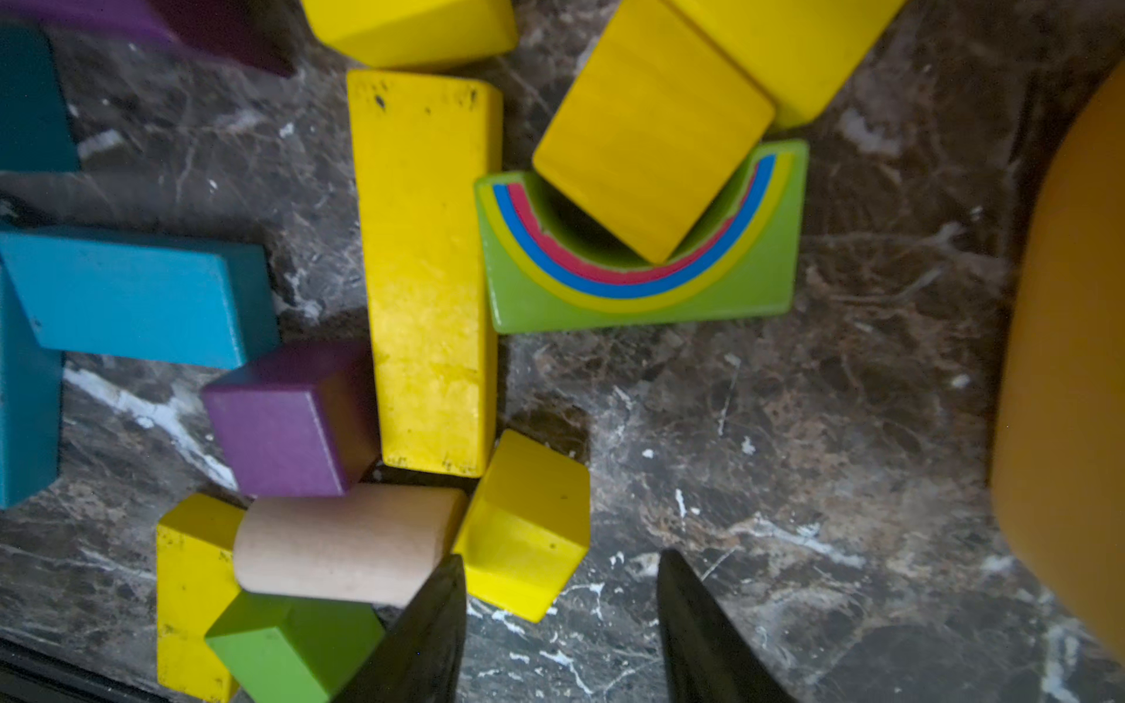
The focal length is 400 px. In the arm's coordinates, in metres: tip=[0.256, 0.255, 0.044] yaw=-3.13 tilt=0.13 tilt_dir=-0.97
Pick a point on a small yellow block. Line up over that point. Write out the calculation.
Small yellow block: pixel (521, 543)
Going straight down, the gripper lands at: (563, 558)
Gap right in the image ≈ -0.010 m
Gap up in the image ≈ 0.004 m
Image right, in the arm's axes = (cos(yaw), sin(yaw)) = (cos(-3.13), sin(-3.13)) = (-1.000, -0.012)
Image up, in the arm's axes = (-sin(yaw), cos(yaw)) = (0.012, -1.000)
Move = gap right · image right + gap up · image up = -0.010 · (-1.000, -0.012) + 0.004 · (0.012, -1.000) = (0.010, -0.004) m
Target = tip + move = (0.256, 0.255) + (0.010, -0.004) = (0.266, 0.251) m
Distance to move = √(0.010² + (-0.004)²) = 0.011 m
Lined up before moving (within 0.02 m)? 0.011 < 0.02, so yes
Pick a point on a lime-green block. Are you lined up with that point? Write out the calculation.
Lime-green block: pixel (295, 648)
Going straight down, the gripper lands at: (563, 558)
Gap right in the image ≈ -0.084 m
Gap up in the image ≈ -0.044 m
Image right, in the arm's axes = (cos(yaw), sin(yaw)) = (cos(-3.13), sin(-3.13)) = (-1.000, -0.012)
Image up, in the arm's axes = (-sin(yaw), cos(yaw)) = (0.012, -1.000)
Move = gap right · image right + gap up · image up = -0.084 · (-1.000, -0.012) + (-0.044) · (0.012, -1.000) = (0.083, 0.045) m
Target = tip + move = (0.256, 0.255) + (0.083, 0.045) = (0.339, 0.300) m
Distance to move = √(0.083² + 0.045²) = 0.094 m
Lined up (within 0.02 m)? 0.094 ≥ 0.02, so no
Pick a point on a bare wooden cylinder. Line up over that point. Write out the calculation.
Bare wooden cylinder: pixel (361, 548)
Going straight down, the gripper lands at: (563, 558)
Gap right in the image ≈ -0.056 m
Gap up in the image ≈ -0.006 m, after correcting for the viewing angle (in raw pixels, the point is above the landing spot)
Image right, in the arm's axes = (cos(yaw), sin(yaw)) = (cos(-3.13), sin(-3.13)) = (-1.000, -0.012)
Image up, in the arm's axes = (-sin(yaw), cos(yaw)) = (0.012, -1.000)
Move = gap right · image right + gap up · image up = -0.056 · (-1.000, -0.012) + (-0.006) · (0.012, -1.000) = (0.056, 0.007) m
Target = tip + move = (0.256, 0.255) + (0.056, 0.007) = (0.312, 0.262) m
Distance to move = √(0.056² + 0.007²) = 0.056 m
Lined up before moving (within 0.02 m)? 0.056 ≥ 0.02, so no
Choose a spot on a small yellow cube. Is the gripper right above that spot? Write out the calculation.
Small yellow cube: pixel (423, 35)
Going straight down, the gripper lands at: (563, 558)
Gap right in the image ≈ -0.026 m
Gap up in the image ≈ 0.104 m
Image right, in the arm's axes = (cos(yaw), sin(yaw)) = (cos(-3.13), sin(-3.13)) = (-1.000, -0.012)
Image up, in the arm's axes = (-sin(yaw), cos(yaw)) = (0.012, -1.000)
Move = gap right · image right + gap up · image up = -0.026 · (-1.000, -0.012) + 0.104 · (0.012, -1.000) = (0.027, -0.104) m
Target = tip + move = (0.256, 0.255) + (0.027, -0.104) = (0.283, 0.151) m
Distance to move = √(0.027² + (-0.104)²) = 0.107 m
Lined up (within 0.02 m)? 0.107 ≥ 0.02, so no
